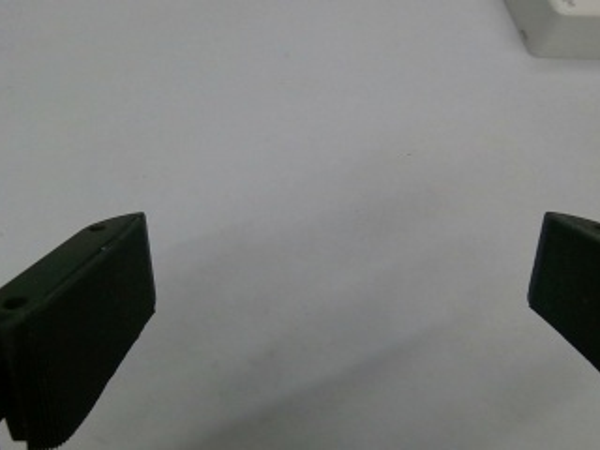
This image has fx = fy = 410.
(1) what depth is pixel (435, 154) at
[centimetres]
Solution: That's 16.9 cm.
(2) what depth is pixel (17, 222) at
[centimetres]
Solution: That's 15.0 cm.
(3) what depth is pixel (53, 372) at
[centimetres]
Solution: That's 6.2 cm.
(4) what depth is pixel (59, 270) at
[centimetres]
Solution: That's 6.9 cm.
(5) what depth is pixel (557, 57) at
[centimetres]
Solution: That's 20.2 cm.
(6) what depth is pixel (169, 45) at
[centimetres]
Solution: That's 19.9 cm.
